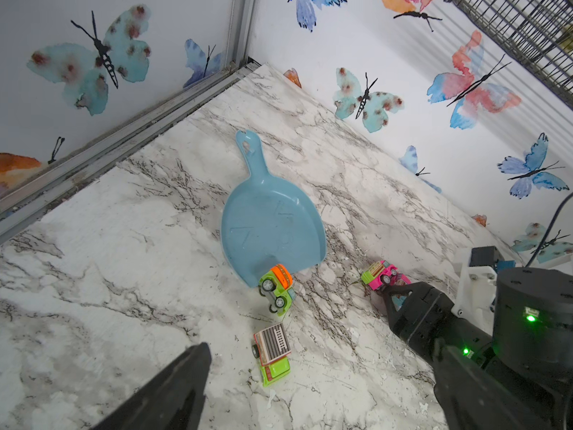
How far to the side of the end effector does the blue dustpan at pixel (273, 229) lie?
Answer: Left: 66 mm
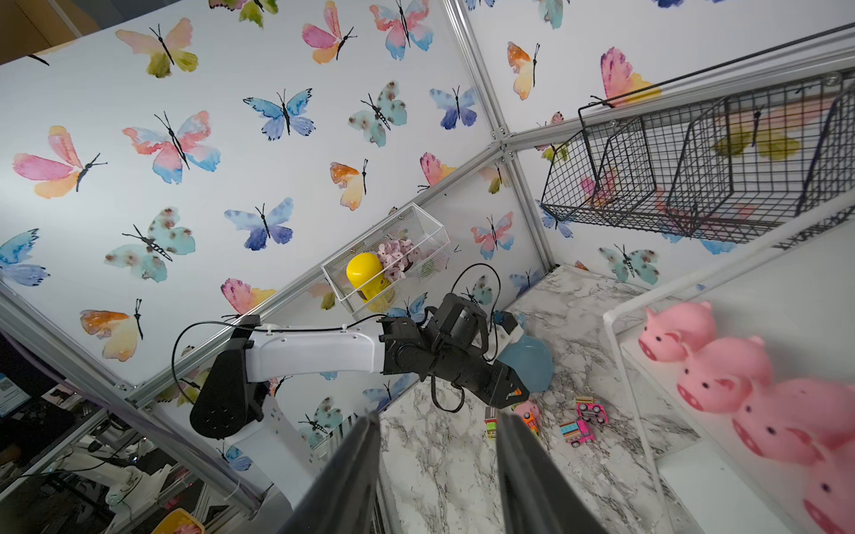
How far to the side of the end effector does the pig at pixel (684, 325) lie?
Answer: Right: 170 mm
